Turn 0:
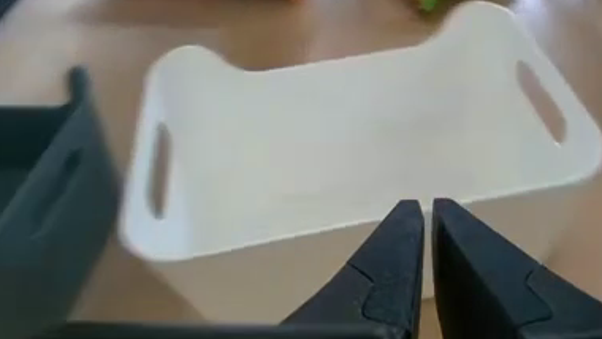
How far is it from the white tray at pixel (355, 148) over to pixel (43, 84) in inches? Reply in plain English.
As the crow flies, the white tray at pixel (355, 148) to pixel (43, 84) is 10.2 inches.
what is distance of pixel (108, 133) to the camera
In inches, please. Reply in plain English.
The distance from the camera to pixel (108, 133) is 14.6 inches.
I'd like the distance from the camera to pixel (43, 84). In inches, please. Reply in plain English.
Relative to the camera, pixel (43, 84) sits at a depth of 16.6 inches.
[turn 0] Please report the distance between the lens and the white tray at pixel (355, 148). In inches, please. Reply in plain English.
The white tray at pixel (355, 148) is at a depth of 12.5 inches.
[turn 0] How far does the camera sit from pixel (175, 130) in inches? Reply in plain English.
Pixel (175, 130) appears at a camera distance of 10.8 inches.
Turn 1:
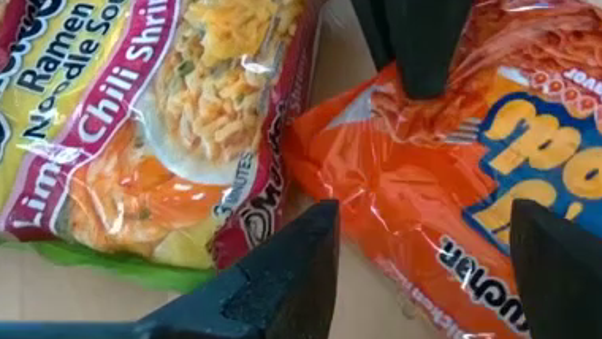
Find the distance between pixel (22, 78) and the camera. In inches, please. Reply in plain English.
Measured from the camera, pixel (22, 78) is 7.0 inches away.
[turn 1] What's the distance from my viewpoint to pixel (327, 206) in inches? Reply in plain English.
Measured from the camera, pixel (327, 206) is 4.0 inches away.
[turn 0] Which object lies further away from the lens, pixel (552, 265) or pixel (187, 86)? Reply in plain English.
Seen from the camera, of pixel (552, 265) and pixel (187, 86) the further one is pixel (187, 86).
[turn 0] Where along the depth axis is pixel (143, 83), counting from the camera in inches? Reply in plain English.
Along the camera's viewing axis, pixel (143, 83) is 16.0 inches out.
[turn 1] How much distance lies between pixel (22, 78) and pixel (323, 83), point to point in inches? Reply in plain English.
Pixel (22, 78) and pixel (323, 83) sit about 3.9 inches from each other.
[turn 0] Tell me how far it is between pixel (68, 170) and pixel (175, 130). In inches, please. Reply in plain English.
Between pixel (68, 170) and pixel (175, 130), the distance is 2.0 inches.
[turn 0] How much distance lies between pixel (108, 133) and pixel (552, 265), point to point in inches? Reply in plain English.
The segment joining pixel (108, 133) and pixel (552, 265) has a length of 11.5 inches.
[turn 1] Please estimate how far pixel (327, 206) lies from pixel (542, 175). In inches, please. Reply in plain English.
Pixel (327, 206) and pixel (542, 175) sit about 2.6 inches from each other.
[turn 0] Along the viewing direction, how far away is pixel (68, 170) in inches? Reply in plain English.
Relative to the camera, pixel (68, 170) sits at a depth of 10.3 inches.
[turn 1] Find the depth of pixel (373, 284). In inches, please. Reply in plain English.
The camera's distance to pixel (373, 284) comes out to 6.4 inches.
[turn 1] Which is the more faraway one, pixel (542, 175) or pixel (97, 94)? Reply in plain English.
Between pixel (542, 175) and pixel (97, 94), the greater distance from the camera belongs to pixel (97, 94).
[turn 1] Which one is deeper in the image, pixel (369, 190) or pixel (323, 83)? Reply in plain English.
Depth comparison of pixel (323, 83) and pixel (369, 190): the farther is pixel (323, 83).
